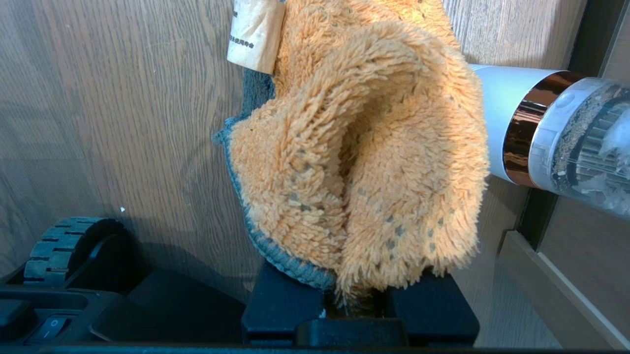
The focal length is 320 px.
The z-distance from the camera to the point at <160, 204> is 47 centimetres.
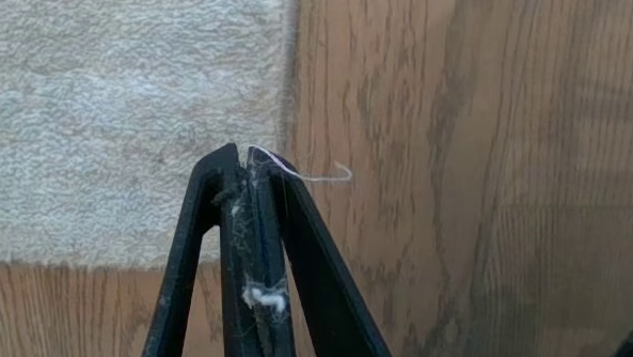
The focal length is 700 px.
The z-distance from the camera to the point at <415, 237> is 50 centimetres.
